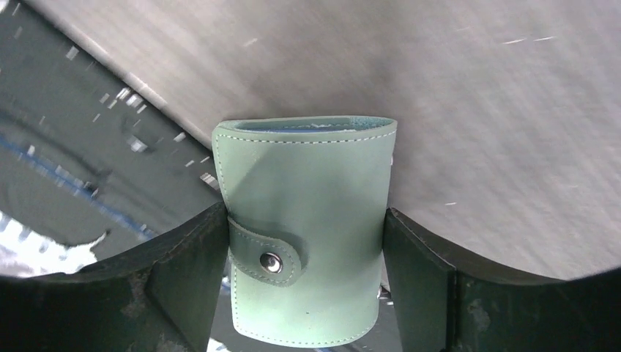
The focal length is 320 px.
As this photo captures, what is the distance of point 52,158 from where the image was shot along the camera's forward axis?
0.502 feet

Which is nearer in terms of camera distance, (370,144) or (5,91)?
(370,144)

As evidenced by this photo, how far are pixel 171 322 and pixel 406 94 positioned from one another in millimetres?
115

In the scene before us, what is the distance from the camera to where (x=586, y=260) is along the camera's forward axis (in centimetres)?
16.3

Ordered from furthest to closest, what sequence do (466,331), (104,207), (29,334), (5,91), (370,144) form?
(104,207), (5,91), (370,144), (466,331), (29,334)

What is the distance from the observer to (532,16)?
114 mm

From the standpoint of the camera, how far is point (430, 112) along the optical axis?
133 mm

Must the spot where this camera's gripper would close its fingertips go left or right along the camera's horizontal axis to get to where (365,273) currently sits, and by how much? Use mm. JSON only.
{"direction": "right", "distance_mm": 25}

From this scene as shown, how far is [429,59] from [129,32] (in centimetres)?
11.9

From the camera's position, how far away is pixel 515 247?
16.2cm

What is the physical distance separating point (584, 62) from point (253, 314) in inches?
6.59

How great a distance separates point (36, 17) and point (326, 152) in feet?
0.417

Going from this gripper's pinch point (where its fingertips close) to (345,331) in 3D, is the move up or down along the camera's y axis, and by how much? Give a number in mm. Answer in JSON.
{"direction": "down", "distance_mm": 49}

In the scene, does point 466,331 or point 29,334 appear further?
point 466,331

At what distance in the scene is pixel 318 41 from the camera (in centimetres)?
12.2

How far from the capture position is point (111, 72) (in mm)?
132

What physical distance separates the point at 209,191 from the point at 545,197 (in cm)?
16.1

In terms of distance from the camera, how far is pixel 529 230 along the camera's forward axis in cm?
15.7

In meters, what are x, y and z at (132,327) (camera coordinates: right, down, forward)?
(-0.038, 0.031, 0.066)

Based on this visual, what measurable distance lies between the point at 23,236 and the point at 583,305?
9.48 inches

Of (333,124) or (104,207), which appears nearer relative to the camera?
(333,124)

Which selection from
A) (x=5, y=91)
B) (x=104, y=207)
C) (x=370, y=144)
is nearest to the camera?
(x=370, y=144)

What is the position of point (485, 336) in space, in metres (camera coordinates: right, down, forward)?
(0.034, 0.032, 0.062)

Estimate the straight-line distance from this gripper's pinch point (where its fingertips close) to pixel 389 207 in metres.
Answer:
0.041

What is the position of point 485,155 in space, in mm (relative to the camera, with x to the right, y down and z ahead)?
(77, -10, 140)

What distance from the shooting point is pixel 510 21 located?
0.115 metres

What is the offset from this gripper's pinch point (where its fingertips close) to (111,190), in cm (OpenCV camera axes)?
(-9.9, -1.0, 1.0)
